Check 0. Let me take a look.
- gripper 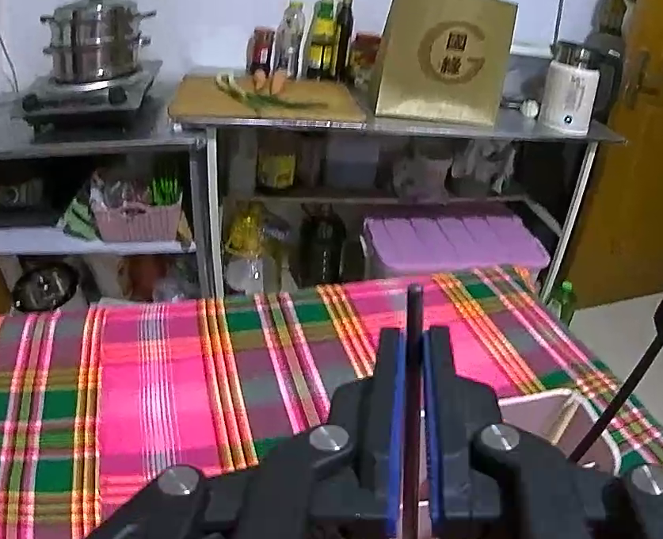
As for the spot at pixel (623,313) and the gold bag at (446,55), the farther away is the spot at pixel (623,313).
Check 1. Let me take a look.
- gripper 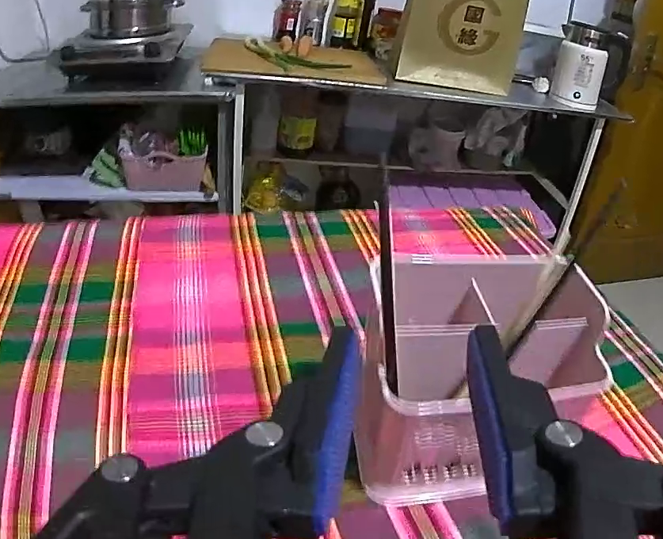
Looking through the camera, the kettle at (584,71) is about 1.087m away.
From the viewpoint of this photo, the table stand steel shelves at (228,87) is 1.019m away.
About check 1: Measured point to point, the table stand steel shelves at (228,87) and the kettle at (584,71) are 0.914m apart.
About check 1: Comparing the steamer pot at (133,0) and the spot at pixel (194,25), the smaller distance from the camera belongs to the steamer pot at (133,0).
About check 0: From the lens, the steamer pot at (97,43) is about 0.949m away.
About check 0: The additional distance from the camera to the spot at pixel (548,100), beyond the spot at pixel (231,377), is 0.678m.
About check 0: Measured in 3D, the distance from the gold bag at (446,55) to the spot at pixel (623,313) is 1.288m.
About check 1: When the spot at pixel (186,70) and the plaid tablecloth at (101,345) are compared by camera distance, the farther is the spot at pixel (186,70).
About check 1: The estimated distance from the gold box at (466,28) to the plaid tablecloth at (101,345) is 1.015m.
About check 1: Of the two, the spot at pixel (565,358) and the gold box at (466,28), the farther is the gold box at (466,28).
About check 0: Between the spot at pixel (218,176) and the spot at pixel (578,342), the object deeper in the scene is the spot at pixel (218,176).
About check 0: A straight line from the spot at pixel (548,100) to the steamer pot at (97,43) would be 1.138m long.
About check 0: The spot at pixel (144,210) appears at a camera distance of 1.048m.
